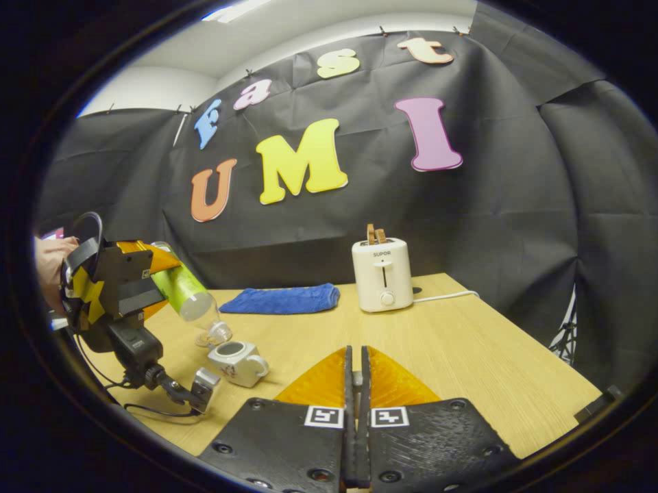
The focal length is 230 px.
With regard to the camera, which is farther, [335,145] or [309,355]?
[335,145]

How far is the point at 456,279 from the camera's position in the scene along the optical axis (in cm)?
61.6

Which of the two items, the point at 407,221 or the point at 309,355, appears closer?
the point at 309,355

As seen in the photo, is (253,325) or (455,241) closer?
(253,325)

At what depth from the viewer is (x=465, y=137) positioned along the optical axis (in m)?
0.498

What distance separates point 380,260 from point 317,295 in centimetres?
24.4

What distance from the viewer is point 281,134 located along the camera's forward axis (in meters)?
0.778

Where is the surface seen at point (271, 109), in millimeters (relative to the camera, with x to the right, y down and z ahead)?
(-297, -715, 799)

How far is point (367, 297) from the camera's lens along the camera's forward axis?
464 mm

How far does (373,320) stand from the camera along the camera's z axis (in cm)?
42.2

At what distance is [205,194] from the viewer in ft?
3.088

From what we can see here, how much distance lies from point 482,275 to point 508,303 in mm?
143

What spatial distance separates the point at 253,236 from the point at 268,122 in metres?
0.577

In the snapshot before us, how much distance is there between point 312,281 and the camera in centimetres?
77.2

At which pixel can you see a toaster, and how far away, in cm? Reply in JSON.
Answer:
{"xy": [383, 274], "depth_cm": 44.5}

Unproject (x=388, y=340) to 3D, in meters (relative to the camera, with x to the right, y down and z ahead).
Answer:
(0.096, 0.180, 0.325)

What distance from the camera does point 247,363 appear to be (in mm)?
227

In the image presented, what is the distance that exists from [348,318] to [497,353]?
31.9cm
